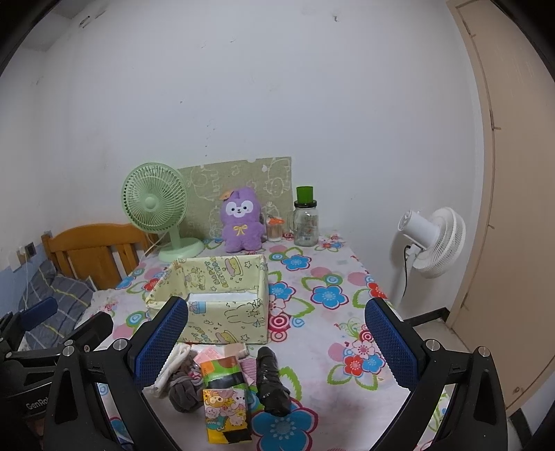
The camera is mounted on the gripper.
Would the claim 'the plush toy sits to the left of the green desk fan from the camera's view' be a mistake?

Yes.

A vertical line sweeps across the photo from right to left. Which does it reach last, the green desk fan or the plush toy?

The green desk fan.

